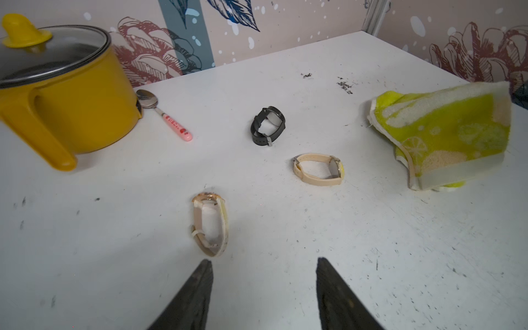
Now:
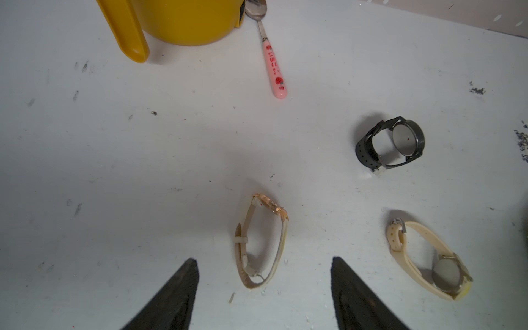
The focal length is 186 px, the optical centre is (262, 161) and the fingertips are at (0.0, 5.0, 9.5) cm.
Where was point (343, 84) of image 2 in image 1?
[227, 112]
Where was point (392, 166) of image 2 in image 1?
[273, 134]
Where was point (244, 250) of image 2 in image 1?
[202, 238]
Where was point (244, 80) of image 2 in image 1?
[159, 143]
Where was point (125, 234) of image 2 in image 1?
[105, 288]
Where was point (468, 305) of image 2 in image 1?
[362, 180]
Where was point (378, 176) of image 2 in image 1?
[273, 146]
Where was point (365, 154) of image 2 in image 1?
[256, 138]
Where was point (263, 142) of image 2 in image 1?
[189, 170]
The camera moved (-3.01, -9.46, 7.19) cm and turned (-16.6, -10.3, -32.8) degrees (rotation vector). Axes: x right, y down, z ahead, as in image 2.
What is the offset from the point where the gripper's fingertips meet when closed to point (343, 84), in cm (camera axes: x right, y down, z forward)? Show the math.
In image 1: (227, 112)
Lens distortion: small
With the camera's turn undone = (227, 112) rotated by (16.6, 10.3, 32.8) degrees = (310, 47)
Disparity in y = 47 - 84 = -37 px
Pixels from centre = 47 - 161 = -114 px
Depth = (focal length * move down - pixels from centre * move ahead) / disparity = (186 * (-9.46) - (-114) * 7.19) / (-37) = (-1759.56 - (-819.66)) / (-37) = -939.9 / (-37) = 25.4 cm
Right of the camera: about 11.0 cm
Down from the camera: about -9.8 cm
From the fingertips = (right, down, depth) - fingertips = (11.0, -9.8, 25.4) - (0.0, 5.0, 9.5) = (11.0, -14.8, 15.9) cm
Between the fingers? no
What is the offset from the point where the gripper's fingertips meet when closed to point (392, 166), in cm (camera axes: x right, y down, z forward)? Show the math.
In image 1: (273, 134)
Lens distortion: small
With the camera's turn undone = (273, 134) rotated by (16.6, 10.3, 32.8) degrees = (339, 98)
Disparity in y = 98 - 166 = -68 px
Pixels from centre = 98 - 161 = -63 px
Depth = (focal length * move down - pixels from centre * move ahead) / disparity = (186 * (-9.46) - (-63) * 7.19) / (-68) = (-1759.56 - (-452.97)) / (-68) = -1306.59 / (-68) = 19.2 cm
Right of the camera = (x - centre x) * depth / focal length = (392 - 262) * 19.2 / 186 = 13.4 cm
Down from the camera = (y - centre y) * depth / focal length = (166 - 161) * 19.2 / 186 = 0.5 cm
From the fingertips = (right, down, depth) - fingertips = (13.4, 0.5, 19.2) - (0.0, 5.0, 9.5) = (13.4, -4.5, 9.7) cm
Between the fingers? no
